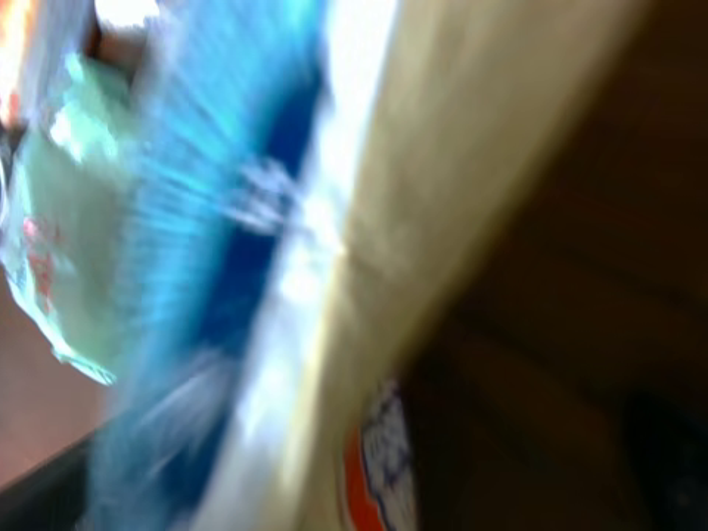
the mint-green soft packet left/right from fingers ... left by 10 cm
fingertip approach distance the mint-green soft packet ... 8 cm
